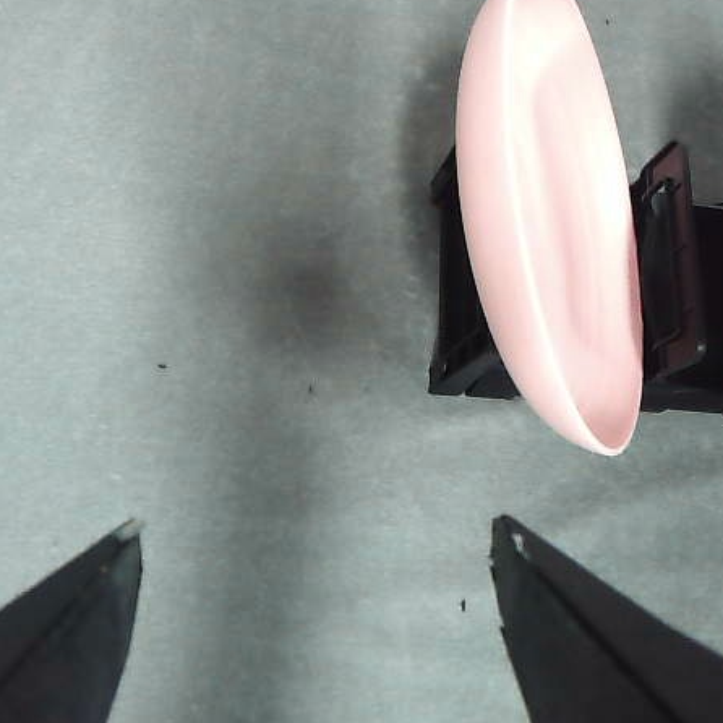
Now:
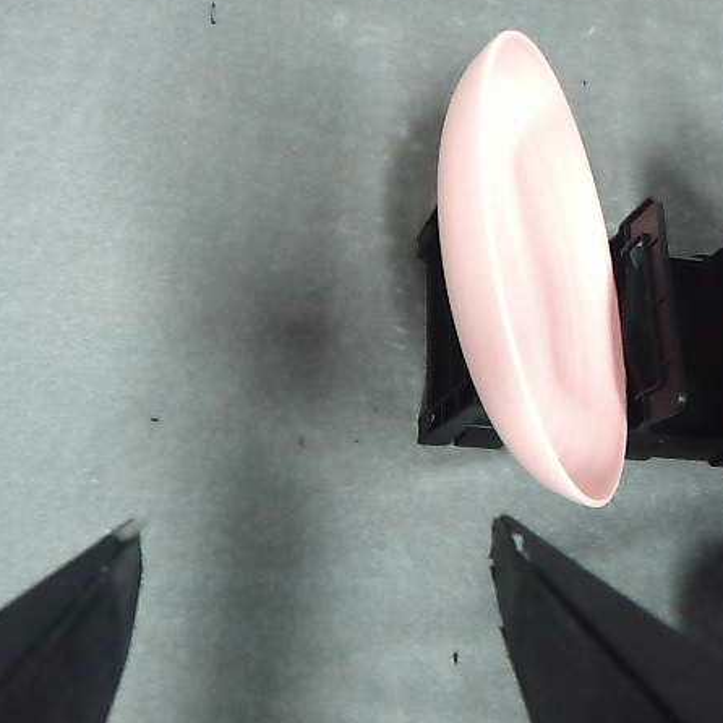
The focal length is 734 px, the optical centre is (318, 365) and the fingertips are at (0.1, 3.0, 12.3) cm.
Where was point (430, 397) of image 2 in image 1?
[442, 346]
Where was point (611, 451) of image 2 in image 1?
[627, 400]
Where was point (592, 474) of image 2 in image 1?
[607, 422]
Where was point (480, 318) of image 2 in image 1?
[497, 266]
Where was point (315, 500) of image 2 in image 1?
[324, 448]
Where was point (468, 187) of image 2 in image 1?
[487, 133]
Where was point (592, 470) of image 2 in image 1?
[607, 419]
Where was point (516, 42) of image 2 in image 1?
out of view
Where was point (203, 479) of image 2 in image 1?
[211, 426]
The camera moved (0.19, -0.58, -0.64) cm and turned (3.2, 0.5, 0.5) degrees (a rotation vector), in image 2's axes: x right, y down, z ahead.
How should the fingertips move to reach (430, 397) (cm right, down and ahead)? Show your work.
In image 1: (442, 346)
Lens distortion: small, but the point shifts too little to triangulate reliably
Depth: about 38.0 cm
Right of the camera = (x - centre x) * depth / focal length = (430 - 318) * 38.0 / 734 = 5.8 cm
Down from the camera = (y - centre y) * depth / focal length = (397 - 365) * 38.0 / 734 = 1.7 cm
Offset = (right, down, depth) - fingertips = (5.8, 1.7, 38.0) - (0.1, 3.0, 12.3) = (5.7, -1.3, 25.7) cm
Between the fingers? no
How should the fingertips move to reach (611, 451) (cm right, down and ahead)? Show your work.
In image 1: (627, 400)
Lens distortion: small, but the point shifts too little to triangulate reliably
Depth: about 34.6 cm
Right of the camera = (x - centre x) * depth / focal length = (611 - 318) * 34.6 / 734 = 13.8 cm
Down from the camera = (y - centre y) * depth / focal length = (451 - 365) * 34.6 / 734 = 4.1 cm
Offset = (right, down, depth) - fingertips = (13.8, 4.1, 34.6) - (0.1, 3.0, 12.3) = (13.7, 1.1, 22.3) cm
Between the fingers? no
